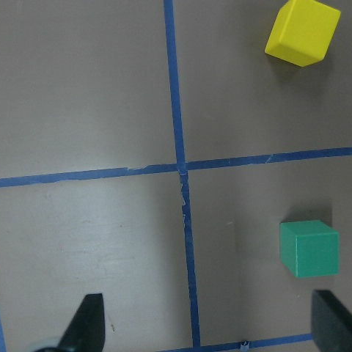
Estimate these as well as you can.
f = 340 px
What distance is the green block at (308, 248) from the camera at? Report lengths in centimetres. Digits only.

36.5

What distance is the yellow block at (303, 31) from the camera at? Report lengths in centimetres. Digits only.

33.0

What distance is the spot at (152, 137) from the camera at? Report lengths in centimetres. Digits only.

38.7

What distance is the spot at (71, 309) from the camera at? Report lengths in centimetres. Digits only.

41.4

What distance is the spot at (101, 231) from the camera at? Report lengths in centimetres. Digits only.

40.0

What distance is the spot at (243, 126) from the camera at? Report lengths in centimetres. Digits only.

39.0

